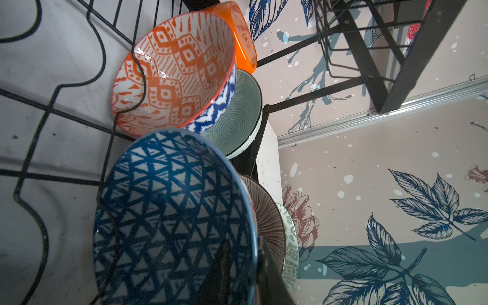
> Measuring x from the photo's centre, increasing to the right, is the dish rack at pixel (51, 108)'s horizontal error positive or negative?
negative
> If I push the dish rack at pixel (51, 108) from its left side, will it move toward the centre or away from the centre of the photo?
toward the centre
